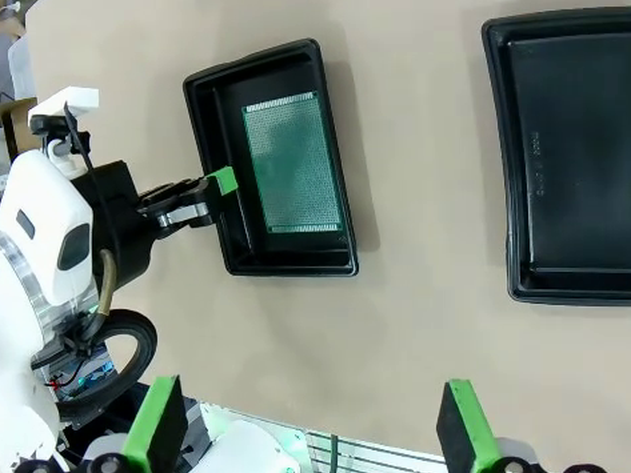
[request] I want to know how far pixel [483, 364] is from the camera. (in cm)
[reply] approx. 37.5 cm
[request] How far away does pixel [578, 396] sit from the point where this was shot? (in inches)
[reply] approx. 13.2 in
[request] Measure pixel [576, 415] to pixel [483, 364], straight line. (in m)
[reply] approx. 0.096 m
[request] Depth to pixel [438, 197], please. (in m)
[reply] approx. 0.354 m
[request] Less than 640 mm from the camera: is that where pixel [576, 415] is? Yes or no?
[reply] yes
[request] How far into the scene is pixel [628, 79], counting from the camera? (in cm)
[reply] approx. 25.3 cm
